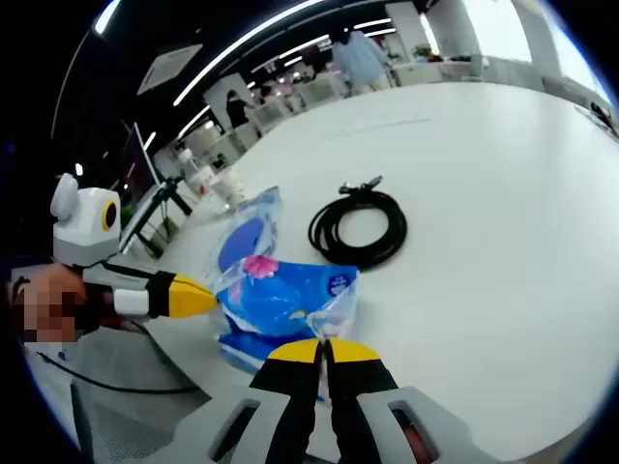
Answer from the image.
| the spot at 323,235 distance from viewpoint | 23.4 centimeters |
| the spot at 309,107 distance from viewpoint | 232.3 centimeters |
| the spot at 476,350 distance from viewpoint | 9.9 centimeters |
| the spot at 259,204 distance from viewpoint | 34.2 centimeters |
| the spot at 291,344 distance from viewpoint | 9.2 centimeters |
